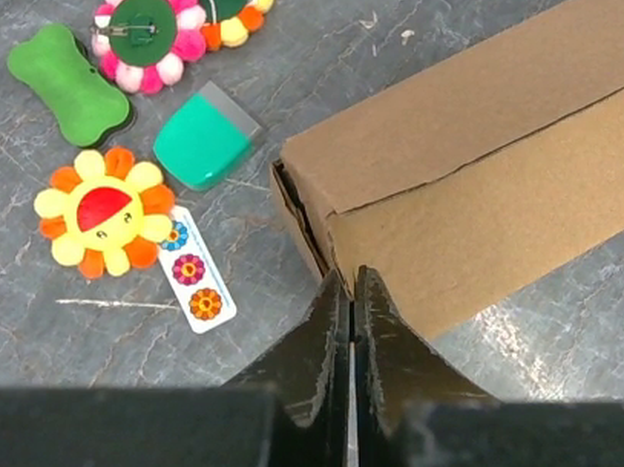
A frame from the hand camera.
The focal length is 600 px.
pixel (x=439, y=371)–pixel (x=250, y=32) distance (centimetres):
31.5
farther from viewpoint pixel (x=250, y=32) vs pixel (x=439, y=371):
pixel (x=250, y=32)
distance from camera to pixel (x=11, y=443) (centimetres):
3.4
depth reading for pixel (x=167, y=80) (centimetres):
34.3
3D dist pixel (x=11, y=443) to pixel (x=426, y=414) (centimetres):
2.3
point-to-point distance pixel (x=49, y=374)–pixel (x=167, y=80) (centimetres):
17.3
farther from lens, pixel (x=426, y=414) or pixel (x=49, y=374):
pixel (x=49, y=374)
